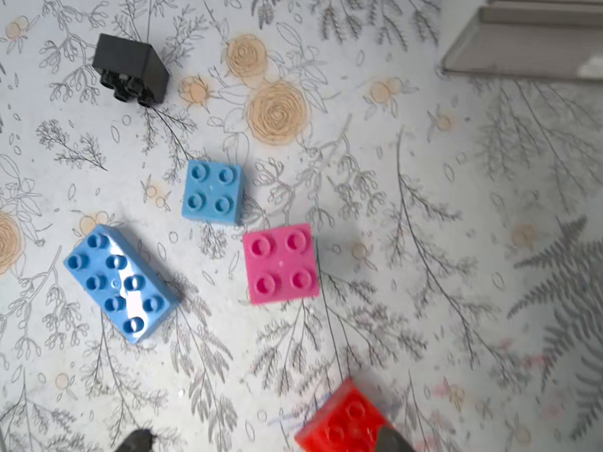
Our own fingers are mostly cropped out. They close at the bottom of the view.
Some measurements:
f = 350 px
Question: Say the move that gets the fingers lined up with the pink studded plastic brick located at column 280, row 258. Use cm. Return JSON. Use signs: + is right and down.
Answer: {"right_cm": 0.6, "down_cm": -1.5}

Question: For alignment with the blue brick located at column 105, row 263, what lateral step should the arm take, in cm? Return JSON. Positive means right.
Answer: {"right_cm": -9.2}

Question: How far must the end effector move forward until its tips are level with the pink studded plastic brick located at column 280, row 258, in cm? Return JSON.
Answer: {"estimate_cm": 7.6}

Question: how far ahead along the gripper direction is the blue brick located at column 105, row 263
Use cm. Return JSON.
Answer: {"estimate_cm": 11.2}

